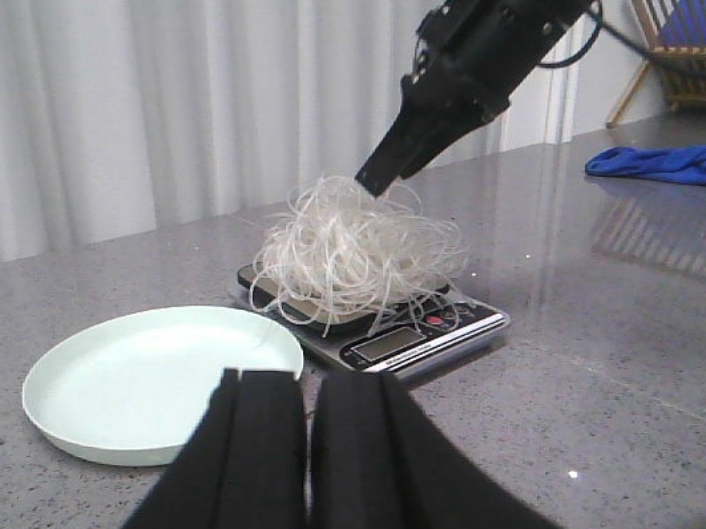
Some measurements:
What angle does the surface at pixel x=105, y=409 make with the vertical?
88°
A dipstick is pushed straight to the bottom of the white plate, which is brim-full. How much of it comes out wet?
0.02 m
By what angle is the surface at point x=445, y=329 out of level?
4°
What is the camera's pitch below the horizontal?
21°
